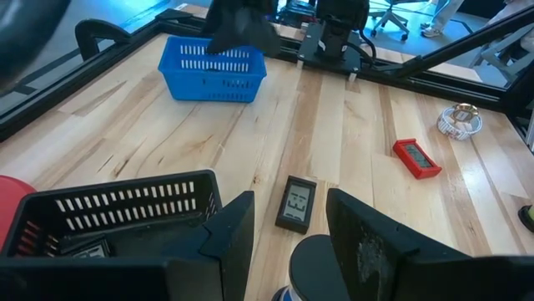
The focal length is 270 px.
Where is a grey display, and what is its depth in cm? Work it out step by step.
Position in the image: (299, 192)
Endpoints: (287, 200), (307, 205)
Size in the image = sqrt((307 - 287)^2 + (205 - 200)^2) = 21 px
Real size ≈ 2.3 cm
Distance from the camera = focal length * real size / size in the image = 270 * 2.3 / 21 = 29.6 cm
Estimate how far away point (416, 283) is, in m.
0.053
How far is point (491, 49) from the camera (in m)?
2.022
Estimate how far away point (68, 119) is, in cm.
36.0
